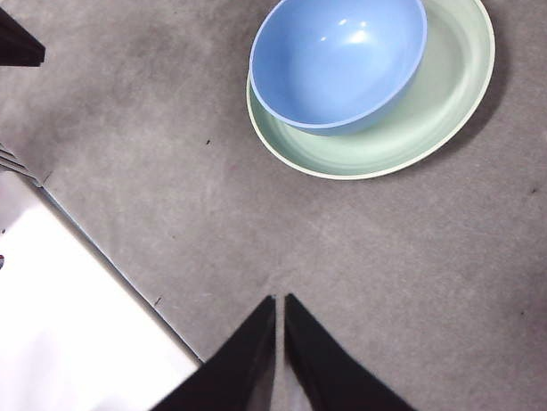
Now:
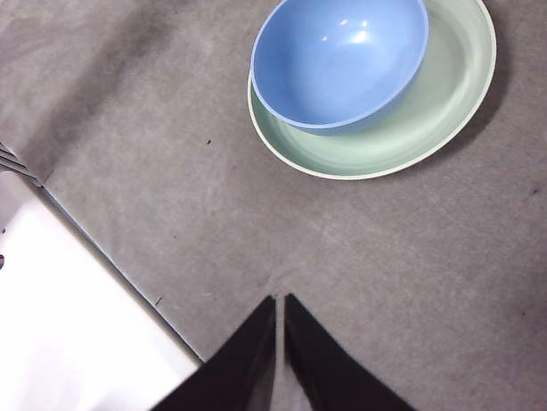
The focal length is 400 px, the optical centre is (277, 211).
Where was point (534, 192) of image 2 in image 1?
[533, 191]
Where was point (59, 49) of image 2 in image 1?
[58, 49]
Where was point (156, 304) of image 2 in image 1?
[155, 304]
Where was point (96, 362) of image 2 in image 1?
[96, 362]
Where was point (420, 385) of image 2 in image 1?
[419, 385]
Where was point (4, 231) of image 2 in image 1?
[3, 231]
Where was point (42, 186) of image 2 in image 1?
[41, 187]
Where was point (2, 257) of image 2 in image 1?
[1, 257]
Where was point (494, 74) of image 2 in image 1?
[493, 73]
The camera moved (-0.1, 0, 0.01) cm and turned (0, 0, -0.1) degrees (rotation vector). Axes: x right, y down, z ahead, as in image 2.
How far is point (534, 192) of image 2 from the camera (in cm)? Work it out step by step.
Same point in image 1: (533, 191)
Lens distortion: small
With the camera's turn undone = (533, 191) rotated by (0, 0, 0.1) degrees = (533, 191)
Parallax in x = 533 - 534 = -1 px, too small to triangulate
Estimated depth ≈ 27.7 cm
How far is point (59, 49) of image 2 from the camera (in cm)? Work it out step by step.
Same point in image 1: (58, 49)
Lens distortion: small
With the camera's turn undone = (58, 49) rotated by (0, 0, 0.1) degrees = (58, 49)
Parallax in x = 58 - 59 = -1 px, too small to triangulate
Estimated depth ≈ 52.5 cm
